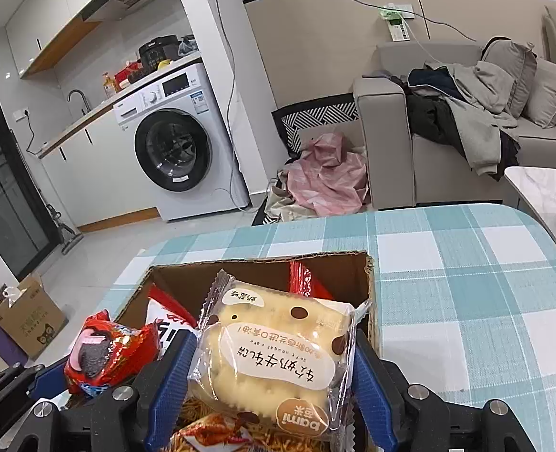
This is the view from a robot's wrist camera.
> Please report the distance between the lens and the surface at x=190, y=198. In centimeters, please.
187.6
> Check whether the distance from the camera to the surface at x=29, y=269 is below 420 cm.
yes
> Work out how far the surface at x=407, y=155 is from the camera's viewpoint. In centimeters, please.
114.7
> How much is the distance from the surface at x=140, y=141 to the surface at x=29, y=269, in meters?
1.666
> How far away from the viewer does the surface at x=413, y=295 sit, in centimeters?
29.5
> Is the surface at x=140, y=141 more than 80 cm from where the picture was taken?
yes
